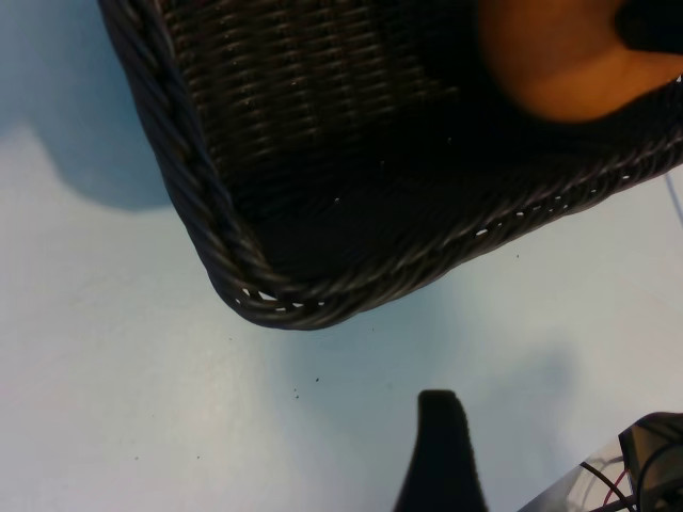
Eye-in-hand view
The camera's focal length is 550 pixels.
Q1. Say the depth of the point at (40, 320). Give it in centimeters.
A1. Roughly 19.8cm.

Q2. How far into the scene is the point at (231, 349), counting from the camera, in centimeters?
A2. Around 22.7cm.

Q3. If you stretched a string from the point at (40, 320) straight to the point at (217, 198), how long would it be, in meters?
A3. Somewhere around 0.097m.

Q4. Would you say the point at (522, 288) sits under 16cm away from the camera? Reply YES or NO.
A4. NO

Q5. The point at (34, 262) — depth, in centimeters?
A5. 19.6cm or so.

